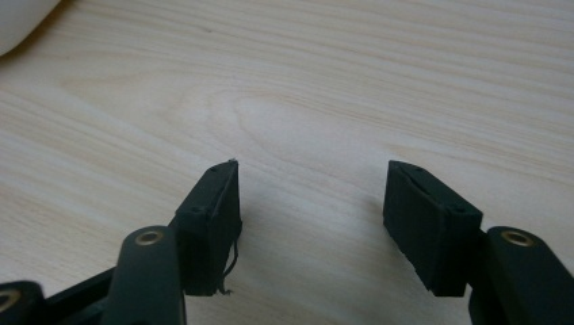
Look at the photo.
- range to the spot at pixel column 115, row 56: 15.1 cm
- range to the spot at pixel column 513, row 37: 15.4 cm
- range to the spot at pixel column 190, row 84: 14.1 cm
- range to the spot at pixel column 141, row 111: 13.3 cm
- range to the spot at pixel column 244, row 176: 11.7 cm
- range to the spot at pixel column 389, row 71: 14.3 cm
